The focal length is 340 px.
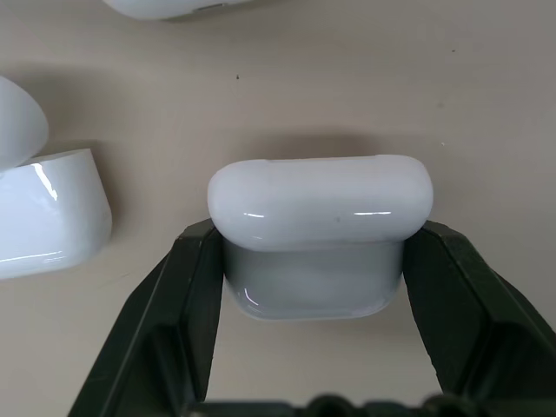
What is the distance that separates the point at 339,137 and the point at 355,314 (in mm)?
47

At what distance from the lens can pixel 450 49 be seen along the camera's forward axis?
0.084m

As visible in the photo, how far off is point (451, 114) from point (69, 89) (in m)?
0.096

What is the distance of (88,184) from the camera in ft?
0.275

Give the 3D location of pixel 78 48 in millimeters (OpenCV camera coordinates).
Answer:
(-47, -38, 79)

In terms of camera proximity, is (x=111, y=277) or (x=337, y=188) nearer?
(x=337, y=188)

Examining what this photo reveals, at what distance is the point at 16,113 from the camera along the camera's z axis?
0.229 feet

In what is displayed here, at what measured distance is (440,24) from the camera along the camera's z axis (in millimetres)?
82

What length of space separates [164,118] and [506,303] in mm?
85

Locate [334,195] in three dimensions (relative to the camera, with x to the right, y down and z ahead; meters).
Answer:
(0.012, -0.003, 0.070)

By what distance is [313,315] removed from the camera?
9.0 centimetres

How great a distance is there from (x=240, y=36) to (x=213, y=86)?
0.53 inches

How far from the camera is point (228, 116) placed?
0.285 feet

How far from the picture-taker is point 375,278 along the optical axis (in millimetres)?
88

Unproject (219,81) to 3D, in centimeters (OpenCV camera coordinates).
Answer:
(-1.5, -3.2, 8.4)

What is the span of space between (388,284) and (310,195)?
0.122 feet

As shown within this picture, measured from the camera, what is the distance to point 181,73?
0.272 ft

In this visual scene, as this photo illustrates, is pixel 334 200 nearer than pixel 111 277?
Yes

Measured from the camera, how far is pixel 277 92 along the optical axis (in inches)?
3.38

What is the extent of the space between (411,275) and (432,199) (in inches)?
0.96
